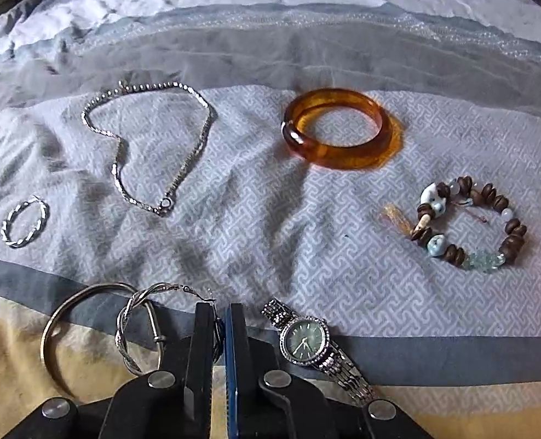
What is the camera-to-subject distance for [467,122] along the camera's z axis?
0.217 meters

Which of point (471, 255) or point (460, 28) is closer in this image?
point (471, 255)

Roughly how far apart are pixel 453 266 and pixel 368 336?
0.059 meters

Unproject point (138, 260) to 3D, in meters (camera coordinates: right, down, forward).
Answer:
(-0.069, 0.022, 0.168)

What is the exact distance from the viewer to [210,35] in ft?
1.092

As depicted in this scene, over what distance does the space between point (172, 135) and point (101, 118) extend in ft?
0.255

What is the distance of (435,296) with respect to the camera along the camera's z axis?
0.484ft

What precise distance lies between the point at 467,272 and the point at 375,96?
0.489ft

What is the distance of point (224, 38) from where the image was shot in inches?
12.82

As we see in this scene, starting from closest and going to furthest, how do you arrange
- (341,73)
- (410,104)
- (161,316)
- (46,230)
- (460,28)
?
(161,316) < (46,230) < (410,104) < (341,73) < (460,28)

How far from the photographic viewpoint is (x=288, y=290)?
0.159m

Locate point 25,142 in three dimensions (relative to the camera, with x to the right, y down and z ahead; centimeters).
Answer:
(-21.3, -7.1, 23.6)

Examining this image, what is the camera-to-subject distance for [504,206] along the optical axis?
166 millimetres

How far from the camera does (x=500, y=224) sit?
165 millimetres

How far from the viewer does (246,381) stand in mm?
79

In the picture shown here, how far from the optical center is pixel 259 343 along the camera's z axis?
0.322 feet

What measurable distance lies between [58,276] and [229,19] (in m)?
0.359

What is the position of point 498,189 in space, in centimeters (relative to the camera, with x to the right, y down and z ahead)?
(14.7, -2.0, 18.0)

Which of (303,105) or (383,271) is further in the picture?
(303,105)

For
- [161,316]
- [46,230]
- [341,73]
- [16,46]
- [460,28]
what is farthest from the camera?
[16,46]

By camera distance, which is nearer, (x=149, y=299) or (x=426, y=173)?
(x=149, y=299)

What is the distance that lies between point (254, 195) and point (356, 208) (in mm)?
57

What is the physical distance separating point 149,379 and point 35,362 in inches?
4.53
